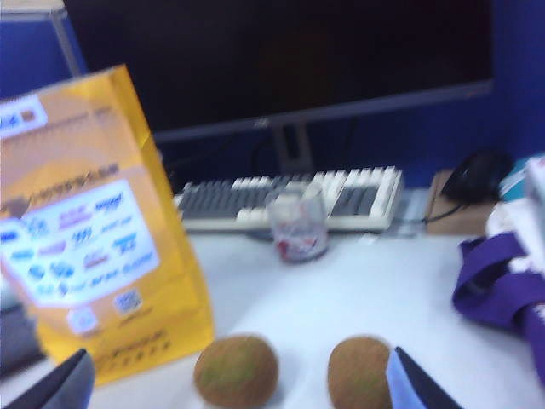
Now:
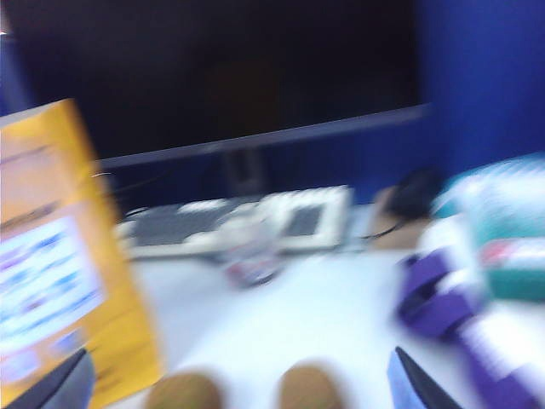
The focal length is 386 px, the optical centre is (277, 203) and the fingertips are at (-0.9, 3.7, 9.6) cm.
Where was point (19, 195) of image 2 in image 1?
[80, 155]
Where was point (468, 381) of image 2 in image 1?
[531, 372]
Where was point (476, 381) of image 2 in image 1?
[538, 372]
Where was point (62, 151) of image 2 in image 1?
[120, 115]
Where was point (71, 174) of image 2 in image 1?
[129, 138]
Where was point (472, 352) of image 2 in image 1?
[534, 343]
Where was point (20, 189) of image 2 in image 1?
[81, 149]
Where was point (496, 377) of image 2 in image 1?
out of view
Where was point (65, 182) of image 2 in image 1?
[125, 145]
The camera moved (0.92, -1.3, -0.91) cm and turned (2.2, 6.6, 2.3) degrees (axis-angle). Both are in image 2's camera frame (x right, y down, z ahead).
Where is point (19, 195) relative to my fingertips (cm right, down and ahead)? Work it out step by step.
Match in image 1: (80, 155)
Lens distortion: small
Corrected for the turn = (80, 155) rotated by (-2.2, -6.6, -2.3) degrees = (19, 177)
Shift in y = 177 - 195 = -18 px
Pixels from centre = 177 - 203 = -26 px
Depth = (focal length * move down - pixels from centre * move ahead) / shift = (386 * (-1.3) - (-26) * (-0.91)) / (-18) = (-501.8 - 23.66) / (-18) = -525.46 / (-18) = 29.2 cm
Right of the camera = (x - centre x) * depth / focal length = (19 - 277) * 29.2 / 386 = -19.5 cm
Down from the camera = (y - centre y) * depth / focal length = (195 - 203) * 29.2 / 386 = -0.6 cm
From the fingertips = (right, down, depth) - fingertips = (-19.5, -0.6, 29.2) - (-0.9, 3.7, 9.6) = (-18.6, -4.3, 19.6) cm
If I closed now, would that point be between the fingertips? no
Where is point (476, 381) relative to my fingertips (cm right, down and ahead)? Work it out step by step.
Match in image 1: (538, 372)
Lens distortion: small, but the shift is too small to rely on once the turn is undone
Depth by eye ~ 28.2 cm
Right of the camera ~ 14.4 cm
Down from the camera ~ 12.9 cm
From the fingertips = (right, down, depth) - fingertips = (14.4, 12.9, 28.2) - (-0.9, 3.7, 9.6) = (15.3, 9.2, 18.6) cm
If I closed now, would that point be between the fingertips? no
